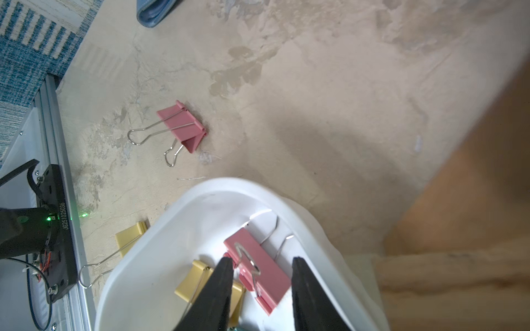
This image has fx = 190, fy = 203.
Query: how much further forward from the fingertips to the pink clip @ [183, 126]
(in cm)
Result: 11.2
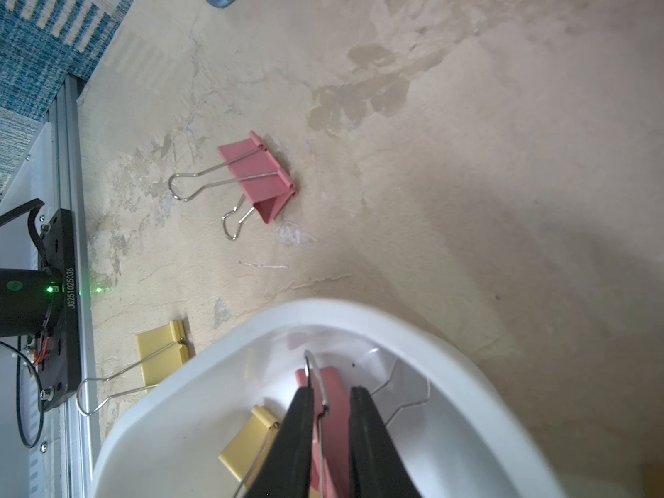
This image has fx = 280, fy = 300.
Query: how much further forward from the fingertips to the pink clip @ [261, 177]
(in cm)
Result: 9.5
